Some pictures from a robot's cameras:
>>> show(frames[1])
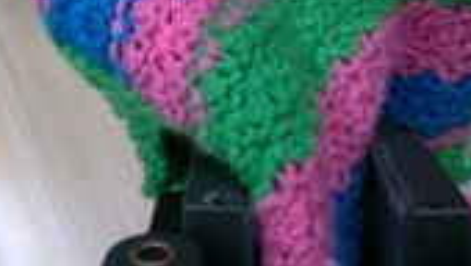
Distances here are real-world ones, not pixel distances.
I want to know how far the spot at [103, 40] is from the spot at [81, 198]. 0.159 m
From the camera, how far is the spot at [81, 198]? 0.230 m
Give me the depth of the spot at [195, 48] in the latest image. 0.077 m
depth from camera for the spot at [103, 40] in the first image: 0.081 m
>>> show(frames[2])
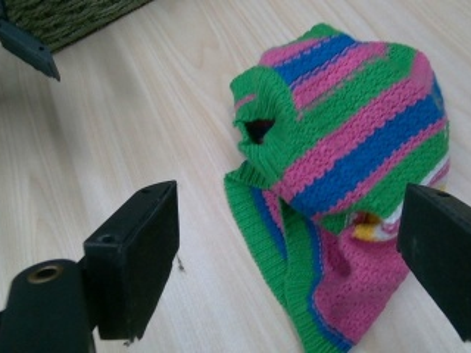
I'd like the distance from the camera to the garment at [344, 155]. 0.147 m
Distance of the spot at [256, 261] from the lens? 0.201 m
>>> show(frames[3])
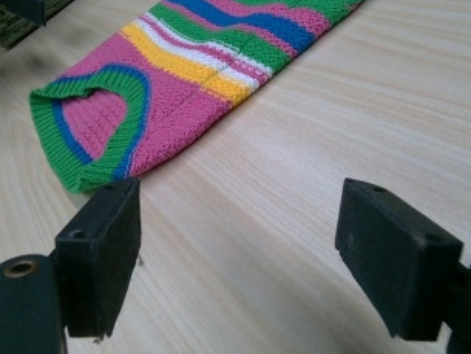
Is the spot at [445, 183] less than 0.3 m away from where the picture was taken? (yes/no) Yes
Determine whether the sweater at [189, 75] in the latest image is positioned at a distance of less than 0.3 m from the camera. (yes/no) Yes
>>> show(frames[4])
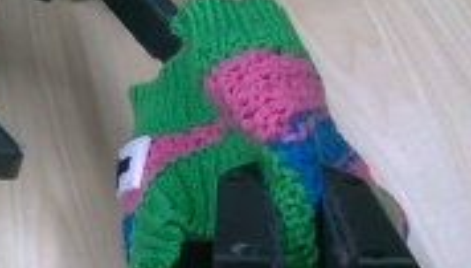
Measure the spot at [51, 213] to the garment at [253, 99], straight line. 0.194 m
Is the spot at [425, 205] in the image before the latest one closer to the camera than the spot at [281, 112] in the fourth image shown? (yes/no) No
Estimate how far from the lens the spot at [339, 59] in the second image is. 0.164 m
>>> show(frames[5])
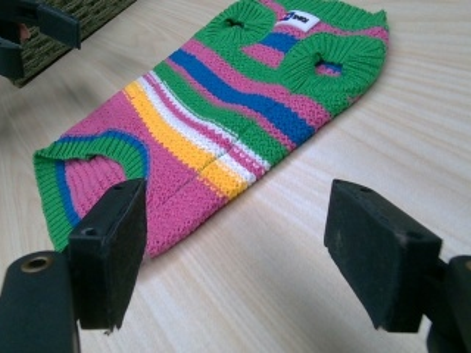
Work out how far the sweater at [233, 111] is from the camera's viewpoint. 0.207 m
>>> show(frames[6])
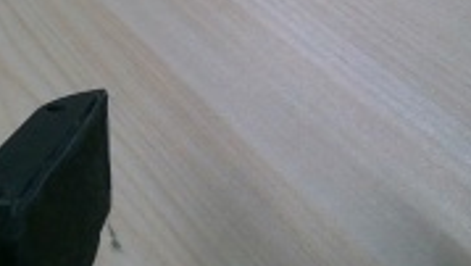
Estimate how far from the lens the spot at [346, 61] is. 0.148 m
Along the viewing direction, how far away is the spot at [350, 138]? 0.138 m
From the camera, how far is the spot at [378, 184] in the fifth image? 0.163 m
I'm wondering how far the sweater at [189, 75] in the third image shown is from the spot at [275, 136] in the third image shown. 0.075 m
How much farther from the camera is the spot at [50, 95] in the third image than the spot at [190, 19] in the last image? 0.080 m
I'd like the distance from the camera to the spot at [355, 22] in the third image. 0.200 m
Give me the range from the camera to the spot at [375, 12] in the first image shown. 0.083 m
